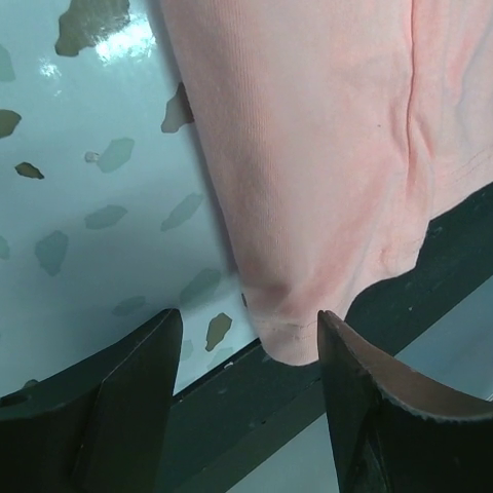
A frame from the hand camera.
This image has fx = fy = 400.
Measured left/right from the fingertips, the pink cloth located at <352, 117> sits 3.8cm right.
From where the picture was taken, the pink cloth located at <352, 117> is about 14.0cm away.
